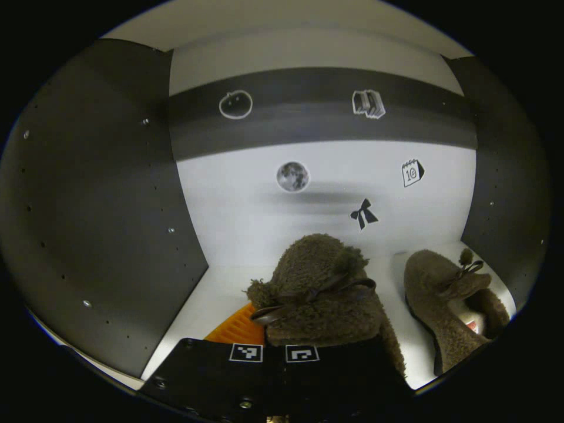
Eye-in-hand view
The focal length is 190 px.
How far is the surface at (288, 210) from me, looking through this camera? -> approx. 23.3 cm
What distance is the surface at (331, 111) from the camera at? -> approx. 18.0 cm
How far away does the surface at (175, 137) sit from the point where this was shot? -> approx. 19.2 cm
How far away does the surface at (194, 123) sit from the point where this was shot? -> approx. 18.4 cm
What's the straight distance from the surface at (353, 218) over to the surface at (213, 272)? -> approx. 22.7 cm
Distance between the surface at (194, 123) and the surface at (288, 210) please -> approx. 17.0 cm
